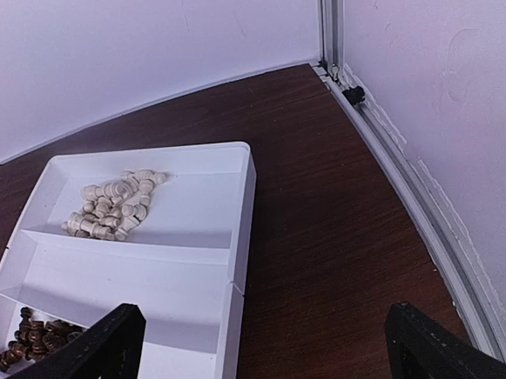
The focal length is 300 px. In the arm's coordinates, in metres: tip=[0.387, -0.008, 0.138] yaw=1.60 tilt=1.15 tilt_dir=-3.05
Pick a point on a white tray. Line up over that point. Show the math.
White tray: pixel (179, 266)
Spot straight below the gripper: (292, 357)
Error right in the image ~ -0.094 m
Error up in the image ~ 0.079 m
Image right, in the arm's axes = (cos(yaw), sin(yaw)) = (cos(1.60), sin(1.60)) = (-0.029, 1.000)
Image up, in the arm's axes = (-sin(yaw), cos(yaw)) = (-1.000, -0.029)
Move = error right * image right + error up * image up = -0.094 * (-0.029, 1.000) + 0.079 * (-1.000, -0.029) = (-0.076, -0.096) m
Goal = tip + move = (0.387, -0.008) + (-0.076, -0.096) = (0.311, -0.104) m
Length of the move = sqrt((-0.076)**2 + (-0.096)**2) = 0.122 m
Lined up already (within 0.02 m)? 0.122 >= 0.02, so no
